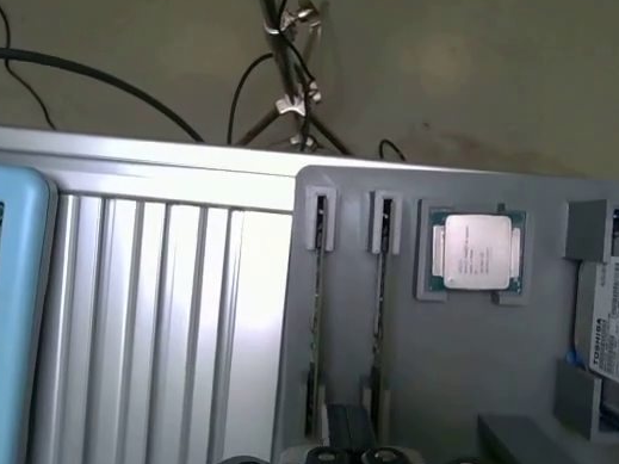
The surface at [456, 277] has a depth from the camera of 0.264 m.
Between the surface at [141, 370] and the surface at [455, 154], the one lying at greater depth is the surface at [455, 154].
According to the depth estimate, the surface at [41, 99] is 1.150 m from the camera.
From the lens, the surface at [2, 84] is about 1.152 m away.
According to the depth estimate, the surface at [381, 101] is 1.137 m from the camera.
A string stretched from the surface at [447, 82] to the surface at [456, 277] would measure 0.988 m.
